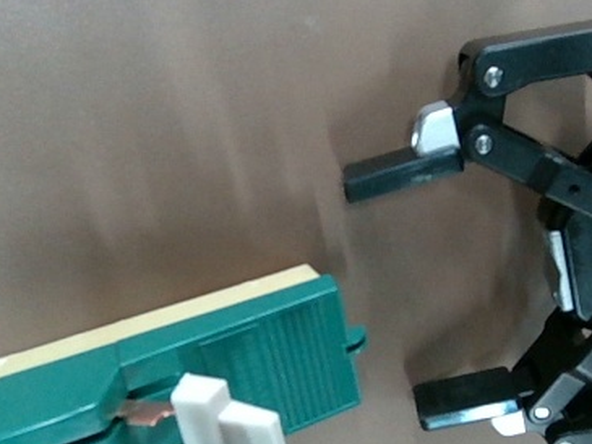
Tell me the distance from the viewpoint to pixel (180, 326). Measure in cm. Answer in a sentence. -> Pixel (180, 326) is at a depth of 18.4 cm.
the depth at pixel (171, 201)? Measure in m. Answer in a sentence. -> Pixel (171, 201) lies at roughly 0.194 m from the camera.
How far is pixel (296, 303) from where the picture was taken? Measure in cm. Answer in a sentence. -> The z-distance from the camera to pixel (296, 303) is 18.4 cm.
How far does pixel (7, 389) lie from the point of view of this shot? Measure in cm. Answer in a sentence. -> Pixel (7, 389) sits 16.8 cm from the camera.
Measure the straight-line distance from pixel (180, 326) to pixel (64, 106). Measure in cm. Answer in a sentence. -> The 3D distance between pixel (180, 326) and pixel (64, 106) comes to 6.9 cm.
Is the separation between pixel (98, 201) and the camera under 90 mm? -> nope
